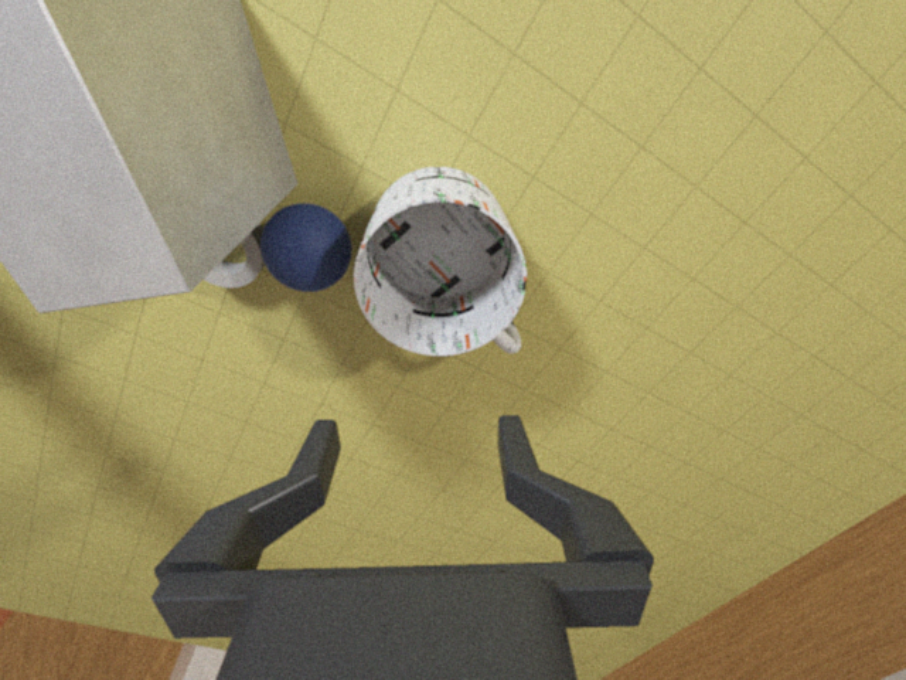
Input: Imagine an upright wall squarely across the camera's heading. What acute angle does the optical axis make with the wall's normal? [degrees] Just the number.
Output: 57
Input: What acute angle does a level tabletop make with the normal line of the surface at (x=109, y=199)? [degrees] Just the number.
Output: 90
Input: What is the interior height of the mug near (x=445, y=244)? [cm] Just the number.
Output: 7
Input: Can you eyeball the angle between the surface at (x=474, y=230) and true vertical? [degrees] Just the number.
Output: 90
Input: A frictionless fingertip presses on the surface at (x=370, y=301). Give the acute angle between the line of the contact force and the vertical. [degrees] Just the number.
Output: 89
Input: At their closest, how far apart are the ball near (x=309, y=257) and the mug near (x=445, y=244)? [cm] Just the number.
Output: 1
